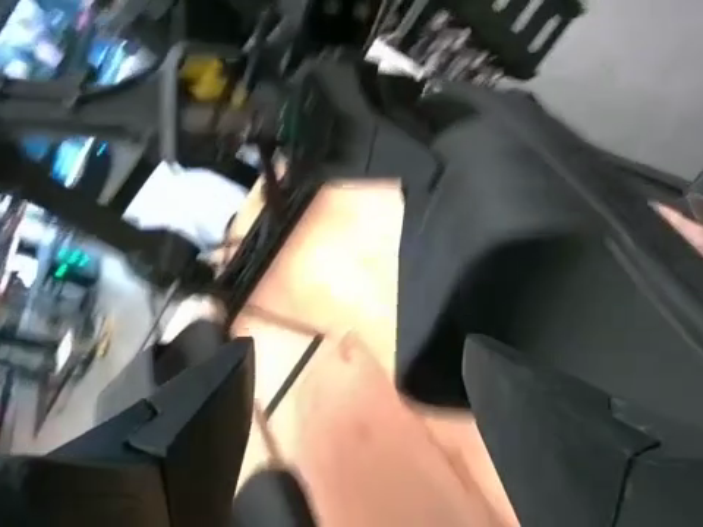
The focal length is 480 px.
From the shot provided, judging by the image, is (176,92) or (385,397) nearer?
(176,92)

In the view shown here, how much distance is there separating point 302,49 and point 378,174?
8.6cm

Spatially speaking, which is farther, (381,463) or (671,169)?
(381,463)

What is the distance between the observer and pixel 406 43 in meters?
0.53

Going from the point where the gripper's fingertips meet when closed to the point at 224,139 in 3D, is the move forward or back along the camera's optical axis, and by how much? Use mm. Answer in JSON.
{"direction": "forward", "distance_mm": 111}

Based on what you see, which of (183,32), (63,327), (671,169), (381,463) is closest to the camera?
(183,32)

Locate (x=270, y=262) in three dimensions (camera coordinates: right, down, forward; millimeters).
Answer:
(-113, -1, 647)

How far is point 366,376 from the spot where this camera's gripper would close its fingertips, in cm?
35.1

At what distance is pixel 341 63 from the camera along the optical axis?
22.3cm

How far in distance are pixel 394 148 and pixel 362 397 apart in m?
0.29

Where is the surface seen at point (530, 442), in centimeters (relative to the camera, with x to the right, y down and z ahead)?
(3.0, 3.0, 8.1)

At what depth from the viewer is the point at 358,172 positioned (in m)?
0.22

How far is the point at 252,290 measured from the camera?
656mm

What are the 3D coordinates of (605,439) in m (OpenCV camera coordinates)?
(0.033, 0.023, 0.064)

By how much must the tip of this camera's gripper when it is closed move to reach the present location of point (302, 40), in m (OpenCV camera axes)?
(-0.026, -0.135, 0.134)

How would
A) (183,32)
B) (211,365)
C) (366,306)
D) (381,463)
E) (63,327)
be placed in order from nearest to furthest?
1. (211,365)
2. (183,32)
3. (381,463)
4. (366,306)
5. (63,327)

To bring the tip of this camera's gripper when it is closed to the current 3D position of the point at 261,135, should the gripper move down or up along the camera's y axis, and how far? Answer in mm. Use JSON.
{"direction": "up", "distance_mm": 82}

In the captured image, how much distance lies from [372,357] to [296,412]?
0.386 feet

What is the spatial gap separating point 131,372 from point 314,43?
276mm

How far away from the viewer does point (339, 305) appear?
1.686 ft

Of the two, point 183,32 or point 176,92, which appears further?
point 183,32

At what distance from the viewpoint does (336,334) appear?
0.50 m

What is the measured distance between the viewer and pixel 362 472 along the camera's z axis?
41.6cm

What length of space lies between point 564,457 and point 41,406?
195.63 inches

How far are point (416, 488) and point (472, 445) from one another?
6.0 cm

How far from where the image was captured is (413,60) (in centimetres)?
52.3

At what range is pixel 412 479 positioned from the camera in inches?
14.88
